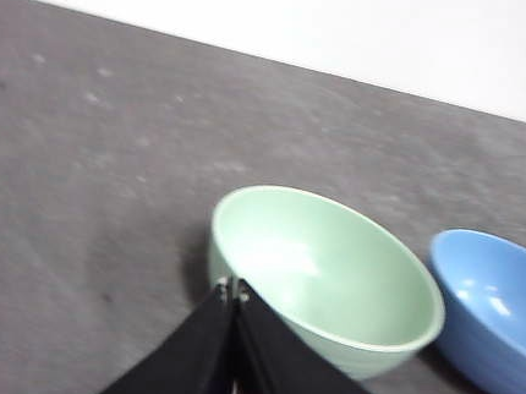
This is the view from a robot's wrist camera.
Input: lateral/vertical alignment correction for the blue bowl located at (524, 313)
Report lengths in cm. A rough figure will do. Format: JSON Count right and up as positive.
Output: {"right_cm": 21, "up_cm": -16}
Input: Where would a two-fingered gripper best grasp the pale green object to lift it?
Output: Pinch it by its rim
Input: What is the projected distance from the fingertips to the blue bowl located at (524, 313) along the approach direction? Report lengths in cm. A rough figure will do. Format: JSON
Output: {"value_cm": 24}
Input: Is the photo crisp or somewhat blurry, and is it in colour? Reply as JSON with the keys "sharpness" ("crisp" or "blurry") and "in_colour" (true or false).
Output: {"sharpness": "blurry", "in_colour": true}
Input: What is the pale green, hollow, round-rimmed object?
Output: A bowl
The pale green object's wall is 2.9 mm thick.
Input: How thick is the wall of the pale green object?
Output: 2.9 mm
